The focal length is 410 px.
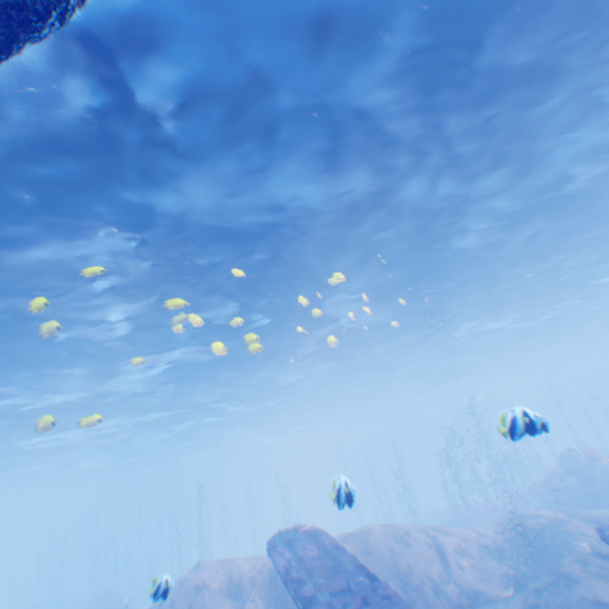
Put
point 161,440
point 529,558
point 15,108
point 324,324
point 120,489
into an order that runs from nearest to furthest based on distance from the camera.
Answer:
point 15,108 < point 529,558 < point 324,324 < point 161,440 < point 120,489

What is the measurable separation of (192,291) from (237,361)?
10.6m

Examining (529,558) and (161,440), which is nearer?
(529,558)

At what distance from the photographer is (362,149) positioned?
11.8 m

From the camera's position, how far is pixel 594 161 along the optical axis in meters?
15.9

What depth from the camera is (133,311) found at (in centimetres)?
1699

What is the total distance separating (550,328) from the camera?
40.0 meters

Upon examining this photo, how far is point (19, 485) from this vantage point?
4816 centimetres

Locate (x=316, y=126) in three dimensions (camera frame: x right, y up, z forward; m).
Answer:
(0.30, 4.75, 10.51)

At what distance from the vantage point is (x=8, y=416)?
25042mm

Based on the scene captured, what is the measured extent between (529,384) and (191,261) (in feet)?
252

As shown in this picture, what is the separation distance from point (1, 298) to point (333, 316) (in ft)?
51.9

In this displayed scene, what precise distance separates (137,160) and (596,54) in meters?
12.4

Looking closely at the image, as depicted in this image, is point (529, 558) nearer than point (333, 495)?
No

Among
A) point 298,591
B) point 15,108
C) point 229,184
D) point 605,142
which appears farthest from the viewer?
point 605,142

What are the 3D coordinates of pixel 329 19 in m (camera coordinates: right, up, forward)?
(0.51, 5.89, 8.02)

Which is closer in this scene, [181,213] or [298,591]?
[298,591]

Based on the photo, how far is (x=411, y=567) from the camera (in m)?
12.5

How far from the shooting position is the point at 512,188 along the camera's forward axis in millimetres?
16051

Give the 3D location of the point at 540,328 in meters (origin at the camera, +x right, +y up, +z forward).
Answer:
(20.69, -1.84, 38.97)

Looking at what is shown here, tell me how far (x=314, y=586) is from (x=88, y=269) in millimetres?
8911

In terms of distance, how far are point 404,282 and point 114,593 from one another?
32.5m

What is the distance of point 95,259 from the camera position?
13.0 m
